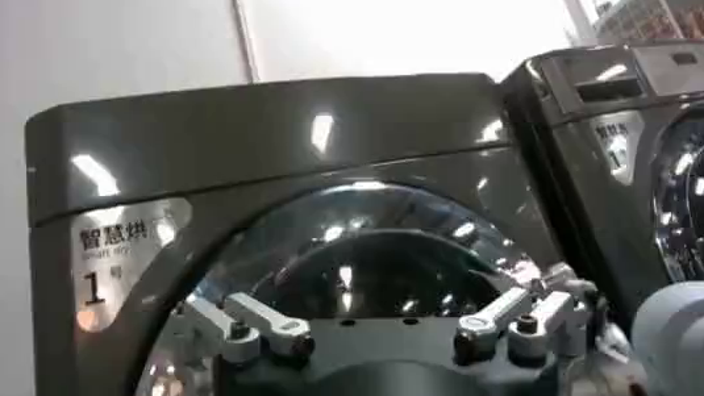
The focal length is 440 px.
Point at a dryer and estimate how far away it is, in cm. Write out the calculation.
Location: (330, 195)
Edge pixels: (32, 267), (545, 222)
Span in pixels = sqrt((545 - 32)^2 + (267 - 222)^2) = 515 px
Actual span: about 62.5 cm
Depth = focal length * actual span / span in pixels = 440 * 62.5 / 515 = 53.4 cm
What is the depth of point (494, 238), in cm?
54.9
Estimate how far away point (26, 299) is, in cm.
97.9
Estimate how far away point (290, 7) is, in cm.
152.0
